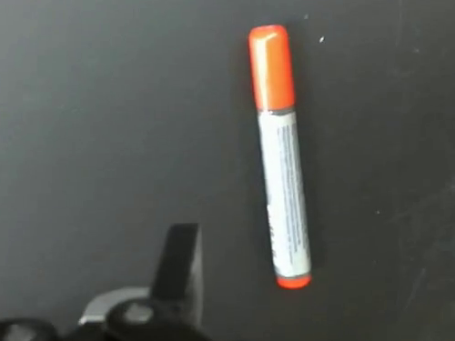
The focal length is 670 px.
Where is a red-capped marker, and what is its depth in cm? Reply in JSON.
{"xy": [269, 36], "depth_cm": 30.0}
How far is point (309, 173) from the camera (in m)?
0.338
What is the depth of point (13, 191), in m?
0.316
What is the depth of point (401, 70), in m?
0.328
